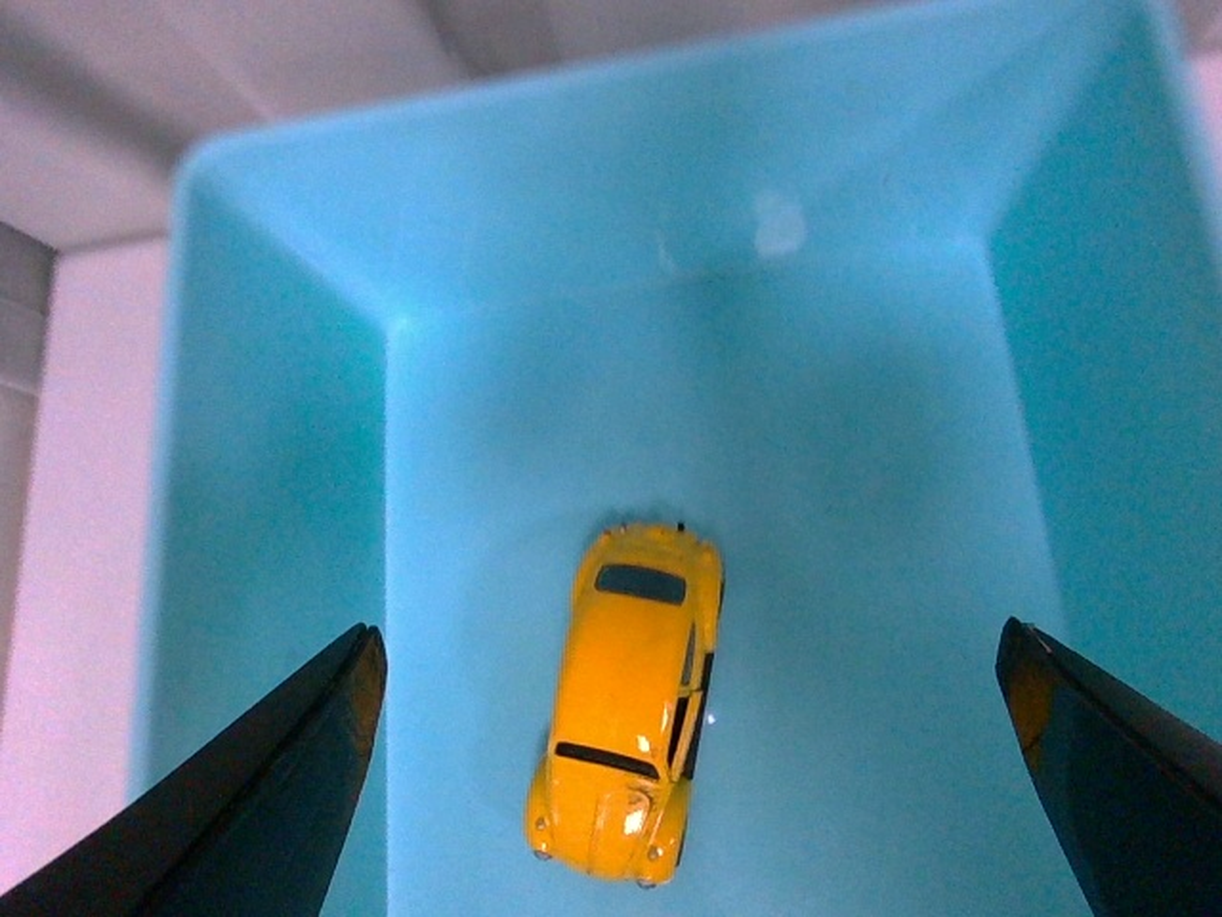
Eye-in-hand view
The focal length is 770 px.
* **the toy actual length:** 10cm
